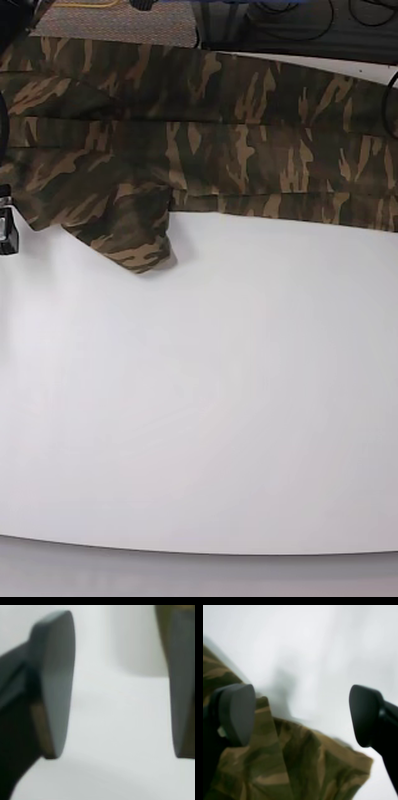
What distance is the spot at pixel [7, 671] from the camera at?
Answer: 0.091 meters
In the actual world, the spot at pixel [32, 741] is how far from the spot at pixel [153, 750]?
Answer: 0.121 meters
How far is the spot at pixel [127, 773] from me, looking through this camera?
Answer: 0.221 meters
What is the distance between the camera and the spot at pixel [153, 750]?
Answer: 0.204 meters
How distant is the spot at pixel [3, 732] from the spot at pixel [127, 773]?
Answer: 0.149 meters
Of the two, the spot at pixel [87, 773] and the spot at pixel [32, 741], which one is farther back?
Answer: the spot at pixel [87, 773]
